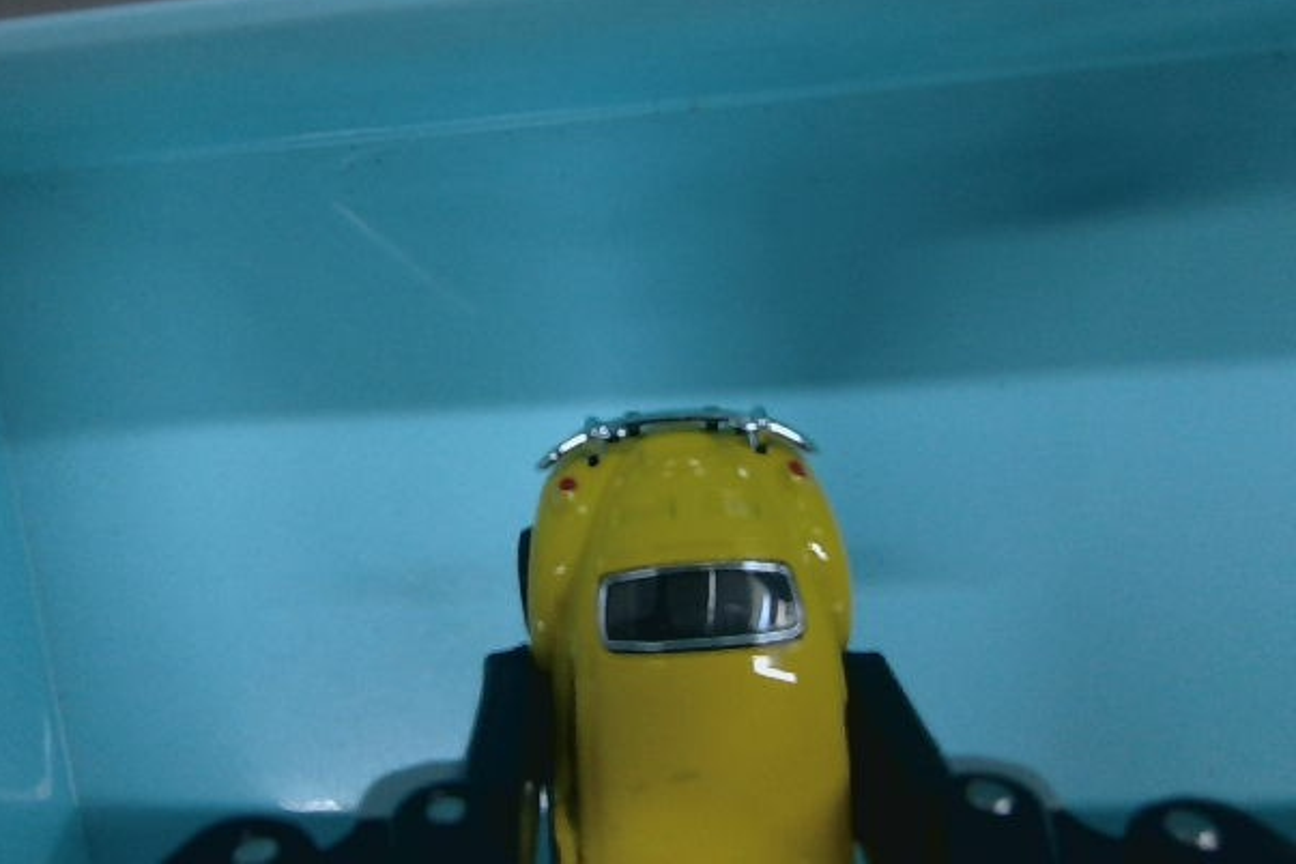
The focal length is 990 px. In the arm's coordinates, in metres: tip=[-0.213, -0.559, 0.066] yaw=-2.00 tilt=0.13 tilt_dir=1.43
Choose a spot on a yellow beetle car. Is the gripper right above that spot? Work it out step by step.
Yellow beetle car: pixel (686, 557)
Going straight down, the gripper lands at: (688, 715)
Gap right in the image ≈ 0.001 m
Gap up in the image ≈ 0.034 m
Image right, in the arm's axes = (cos(yaw), sin(yaw)) = (cos(-2.00), sin(-2.00)) = (-0.416, -0.909)
Image up, in the arm's axes = (-sin(yaw), cos(yaw)) = (0.909, -0.416)
Move = gap right * image right + gap up * image up = 0.001 * (-0.416, -0.909) + 0.034 * (0.909, -0.416) = (0.030, -0.015) m
Target = tip + move = (-0.213, -0.559) + (0.030, -0.015) = (-0.183, -0.574) m
Distance to move = sqrt(0.030^2 + (-0.015)^2) = 0.034 m
Lined up (within 0.02 m)? 0.034 >= 0.02, so no
